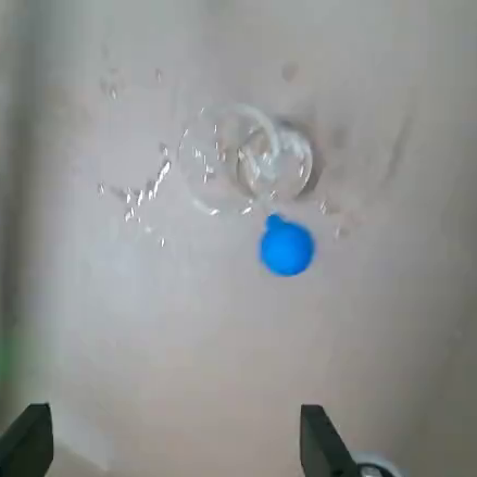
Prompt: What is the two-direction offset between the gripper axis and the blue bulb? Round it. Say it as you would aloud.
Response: right by six centimetres, up by five centimetres

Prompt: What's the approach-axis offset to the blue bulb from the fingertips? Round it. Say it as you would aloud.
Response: ten centimetres

